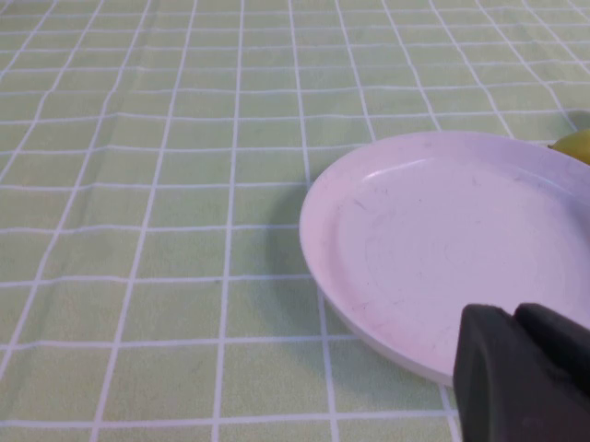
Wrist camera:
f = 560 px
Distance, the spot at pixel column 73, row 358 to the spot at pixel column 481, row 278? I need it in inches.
~7.8 inches

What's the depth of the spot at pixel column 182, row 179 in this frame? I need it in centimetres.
I'd say 35.0 centimetres.

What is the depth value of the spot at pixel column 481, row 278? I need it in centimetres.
Its depth is about 28.5 centimetres.

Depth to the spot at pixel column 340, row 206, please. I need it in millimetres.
It's about 322 millimetres away.

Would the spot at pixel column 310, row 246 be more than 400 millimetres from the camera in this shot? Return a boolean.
False

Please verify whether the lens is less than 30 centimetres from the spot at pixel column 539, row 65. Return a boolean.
False

